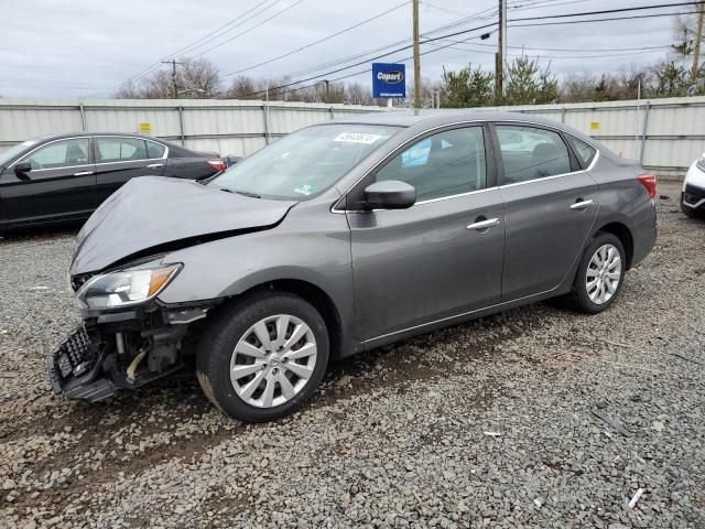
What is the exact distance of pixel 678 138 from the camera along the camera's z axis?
15.6 metres

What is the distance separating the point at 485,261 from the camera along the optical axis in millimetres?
3592

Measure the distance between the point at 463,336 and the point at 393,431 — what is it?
1.42 m

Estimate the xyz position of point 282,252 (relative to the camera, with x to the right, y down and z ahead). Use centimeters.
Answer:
(-36, -6, 280)

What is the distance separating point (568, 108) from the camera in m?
18.1

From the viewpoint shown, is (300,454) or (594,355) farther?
(594,355)

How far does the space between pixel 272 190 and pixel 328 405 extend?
4.41 ft

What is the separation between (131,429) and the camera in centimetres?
285

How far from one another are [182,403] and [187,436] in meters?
0.34

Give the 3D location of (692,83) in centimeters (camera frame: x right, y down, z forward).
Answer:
(1351, -720, 2153)

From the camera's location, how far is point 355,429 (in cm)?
288

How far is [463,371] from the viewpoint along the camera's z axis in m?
3.53

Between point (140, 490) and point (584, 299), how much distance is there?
3.53m

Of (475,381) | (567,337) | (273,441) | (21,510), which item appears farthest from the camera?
(567,337)

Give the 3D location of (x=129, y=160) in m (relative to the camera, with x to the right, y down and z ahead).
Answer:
(-3.40, -1.59, 8.27)

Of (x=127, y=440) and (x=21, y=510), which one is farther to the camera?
(x=127, y=440)

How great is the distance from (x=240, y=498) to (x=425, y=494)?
0.81 metres

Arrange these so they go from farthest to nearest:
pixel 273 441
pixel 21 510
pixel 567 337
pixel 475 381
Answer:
pixel 567 337
pixel 475 381
pixel 273 441
pixel 21 510

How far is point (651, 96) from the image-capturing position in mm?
24594

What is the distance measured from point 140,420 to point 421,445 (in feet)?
4.96

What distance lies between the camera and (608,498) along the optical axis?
7.72ft

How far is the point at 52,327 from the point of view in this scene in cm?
423

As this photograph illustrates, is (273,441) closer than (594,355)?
Yes
